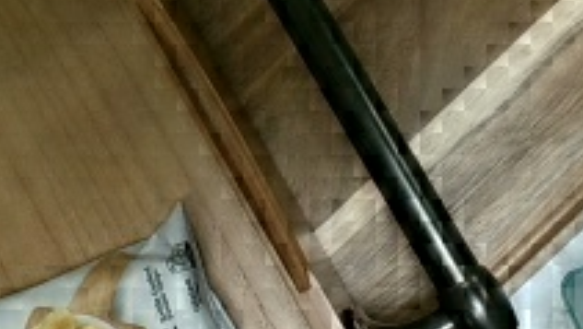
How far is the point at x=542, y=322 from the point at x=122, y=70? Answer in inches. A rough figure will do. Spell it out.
Ten inches.
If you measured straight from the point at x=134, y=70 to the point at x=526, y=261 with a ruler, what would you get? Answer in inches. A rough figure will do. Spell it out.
Nine inches.
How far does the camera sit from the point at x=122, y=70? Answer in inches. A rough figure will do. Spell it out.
Seventeen inches.
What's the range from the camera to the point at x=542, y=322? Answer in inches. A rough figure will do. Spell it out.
Seventeen inches.
